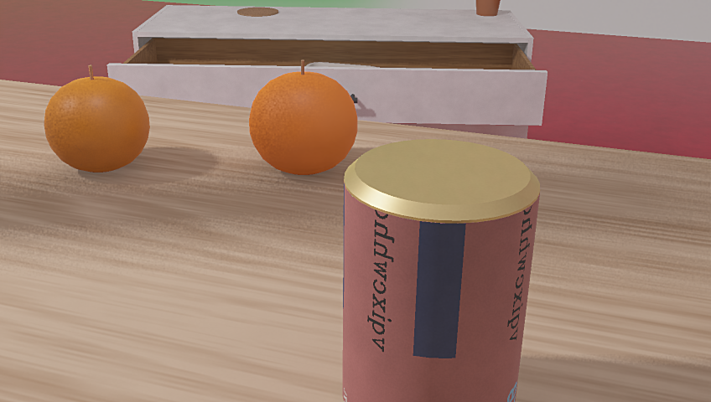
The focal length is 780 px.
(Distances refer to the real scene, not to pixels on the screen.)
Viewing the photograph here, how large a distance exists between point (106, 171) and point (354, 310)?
32.9cm

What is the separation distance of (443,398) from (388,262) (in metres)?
0.059

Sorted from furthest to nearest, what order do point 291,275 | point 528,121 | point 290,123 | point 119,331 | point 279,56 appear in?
point 279,56 → point 528,121 → point 290,123 → point 291,275 → point 119,331

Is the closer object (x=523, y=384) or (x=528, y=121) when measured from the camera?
(x=523, y=384)

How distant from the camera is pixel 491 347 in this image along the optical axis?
0.291 metres

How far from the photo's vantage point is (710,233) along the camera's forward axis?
1.628ft

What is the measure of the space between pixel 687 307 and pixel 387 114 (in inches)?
44.38

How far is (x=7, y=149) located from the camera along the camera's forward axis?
61.8cm

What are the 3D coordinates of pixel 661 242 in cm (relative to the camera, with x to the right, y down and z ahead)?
(18.9, 2.6, 48.4)

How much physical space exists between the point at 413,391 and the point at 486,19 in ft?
5.462

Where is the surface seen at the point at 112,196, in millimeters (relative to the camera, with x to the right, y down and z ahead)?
(-167, -3, 538)

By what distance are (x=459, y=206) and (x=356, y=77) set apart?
1.242 m

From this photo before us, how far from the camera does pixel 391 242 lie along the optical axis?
0.274 metres

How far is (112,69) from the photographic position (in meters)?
1.488

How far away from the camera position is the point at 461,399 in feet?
0.971

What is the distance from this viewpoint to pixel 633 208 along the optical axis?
53.0cm

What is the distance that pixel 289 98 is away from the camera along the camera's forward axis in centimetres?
53.6

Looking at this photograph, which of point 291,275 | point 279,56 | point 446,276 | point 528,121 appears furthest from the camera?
point 279,56

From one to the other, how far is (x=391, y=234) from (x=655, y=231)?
11.30 inches

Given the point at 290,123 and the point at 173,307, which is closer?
the point at 173,307

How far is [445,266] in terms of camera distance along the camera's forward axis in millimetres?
271

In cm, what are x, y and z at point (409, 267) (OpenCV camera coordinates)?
(1.9, 2.3, 27.4)
